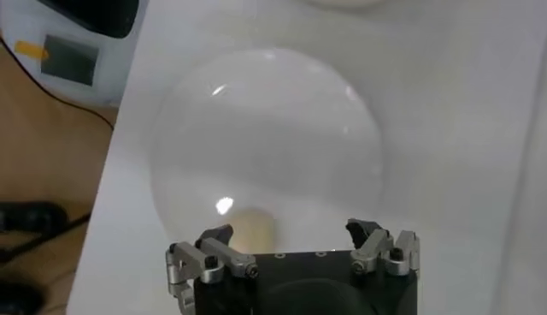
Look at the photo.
When point [68, 52] and point [79, 121] are compared by camera distance, the farther is point [79, 121].
When point [95, 33] and point [117, 198] are compared by camera distance, the farther is point [95, 33].
Going straight from point [491, 159] to point [132, 236] covers 53.5 centimetres.
Measured in 3D, the distance from point [95, 33] to point [117, 198] is 73.4 centimetres.
Looking through the camera, point [491, 159] is about 42.5 centimetres away.
The camera is separated from point [120, 115] by 38.3 centimetres.
